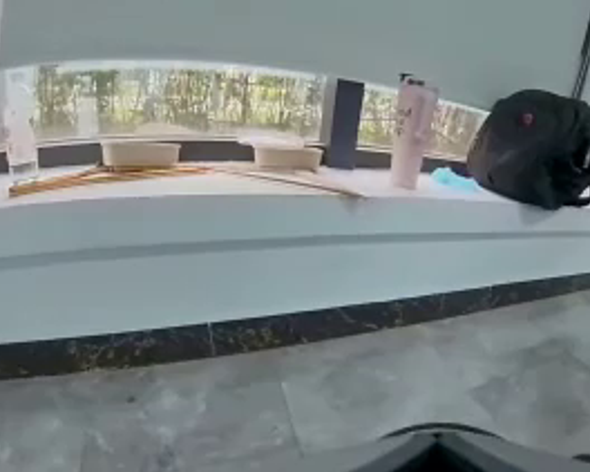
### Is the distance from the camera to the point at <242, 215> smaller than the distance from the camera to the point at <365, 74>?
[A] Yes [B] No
A

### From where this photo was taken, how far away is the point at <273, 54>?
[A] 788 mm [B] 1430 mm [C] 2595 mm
A

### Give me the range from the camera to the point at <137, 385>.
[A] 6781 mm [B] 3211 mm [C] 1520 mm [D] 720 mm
D

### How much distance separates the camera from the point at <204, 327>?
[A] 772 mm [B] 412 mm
A

